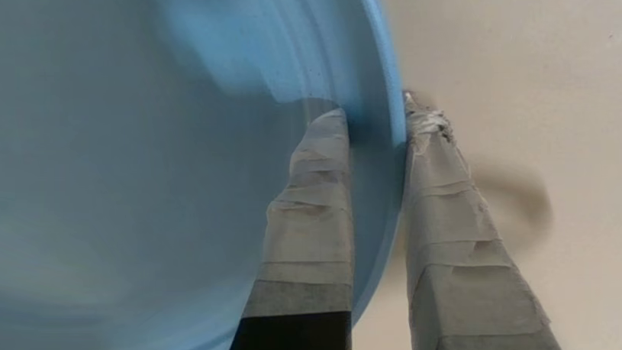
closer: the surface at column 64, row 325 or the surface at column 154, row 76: The surface at column 154, row 76
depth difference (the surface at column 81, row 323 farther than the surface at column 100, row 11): 0.040 m
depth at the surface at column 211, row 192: 0.182 m
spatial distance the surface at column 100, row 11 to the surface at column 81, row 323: 0.123 m
